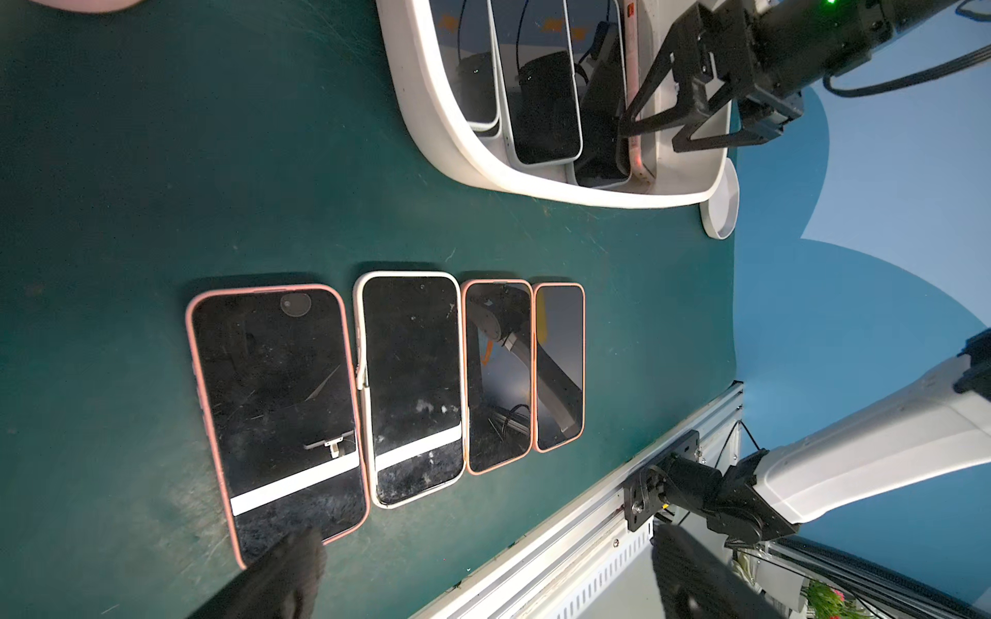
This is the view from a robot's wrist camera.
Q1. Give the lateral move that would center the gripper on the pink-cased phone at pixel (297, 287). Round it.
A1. left 4 inches

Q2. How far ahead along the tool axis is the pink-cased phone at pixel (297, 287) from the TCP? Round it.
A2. 5 inches

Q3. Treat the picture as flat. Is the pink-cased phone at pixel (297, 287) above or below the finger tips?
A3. above

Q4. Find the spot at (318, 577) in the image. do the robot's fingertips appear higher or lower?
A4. higher

